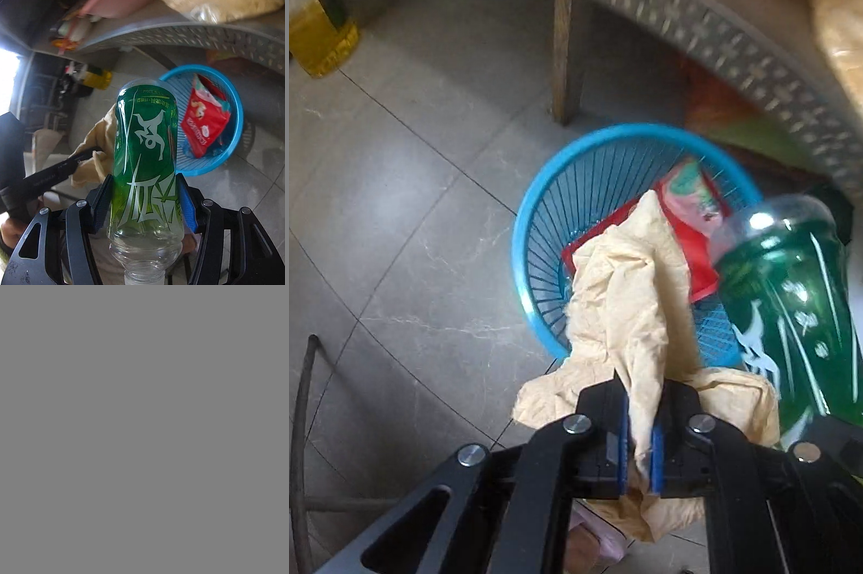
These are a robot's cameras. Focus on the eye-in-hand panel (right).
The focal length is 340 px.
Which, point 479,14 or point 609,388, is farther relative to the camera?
point 479,14

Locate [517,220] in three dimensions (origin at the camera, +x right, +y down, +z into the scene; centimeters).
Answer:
(-5.1, -5.6, 28.2)

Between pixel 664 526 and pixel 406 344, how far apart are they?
1.609 feet

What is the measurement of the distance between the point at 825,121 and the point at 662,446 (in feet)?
0.74

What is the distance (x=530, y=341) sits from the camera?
486 mm

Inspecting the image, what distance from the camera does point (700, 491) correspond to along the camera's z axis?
0.203 ft

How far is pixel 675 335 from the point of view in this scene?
0.11 meters

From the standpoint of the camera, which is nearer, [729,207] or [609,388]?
[609,388]

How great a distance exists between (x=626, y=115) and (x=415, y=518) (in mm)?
577

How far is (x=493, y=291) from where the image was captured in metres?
0.49

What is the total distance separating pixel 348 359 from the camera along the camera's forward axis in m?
0.47

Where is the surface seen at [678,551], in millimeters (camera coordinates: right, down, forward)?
(171, 512, 478)

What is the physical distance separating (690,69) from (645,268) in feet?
1.57

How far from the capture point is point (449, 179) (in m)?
0.49

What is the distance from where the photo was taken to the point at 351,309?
473 millimetres

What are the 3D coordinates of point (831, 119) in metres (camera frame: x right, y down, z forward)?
(0.164, -0.113, 0.154)

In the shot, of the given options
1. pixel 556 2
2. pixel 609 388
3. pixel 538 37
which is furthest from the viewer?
pixel 538 37

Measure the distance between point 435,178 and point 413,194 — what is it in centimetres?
4.6

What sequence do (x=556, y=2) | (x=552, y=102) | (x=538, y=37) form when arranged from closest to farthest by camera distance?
(x=556, y=2), (x=552, y=102), (x=538, y=37)

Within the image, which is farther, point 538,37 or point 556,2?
point 538,37

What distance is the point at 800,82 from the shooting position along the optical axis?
15.0 centimetres

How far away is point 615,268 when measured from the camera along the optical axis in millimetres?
116

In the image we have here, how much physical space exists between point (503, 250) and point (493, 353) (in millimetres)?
151
